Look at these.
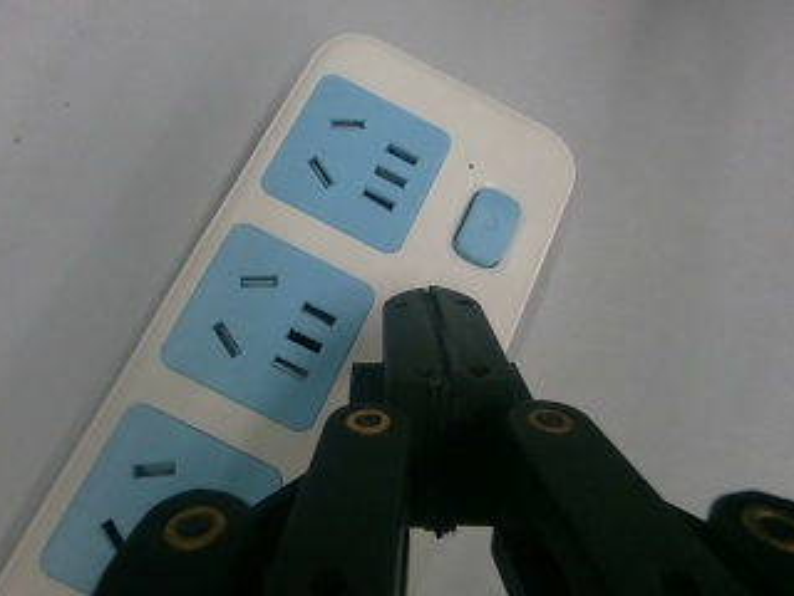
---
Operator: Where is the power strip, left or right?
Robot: Left.
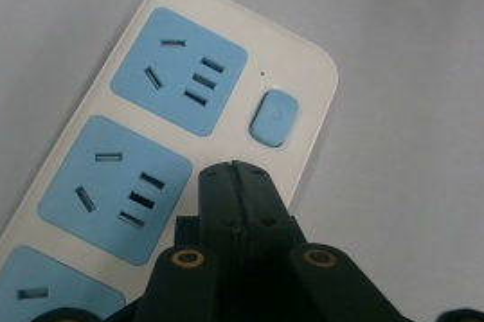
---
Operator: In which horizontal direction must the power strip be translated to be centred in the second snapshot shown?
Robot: Right.
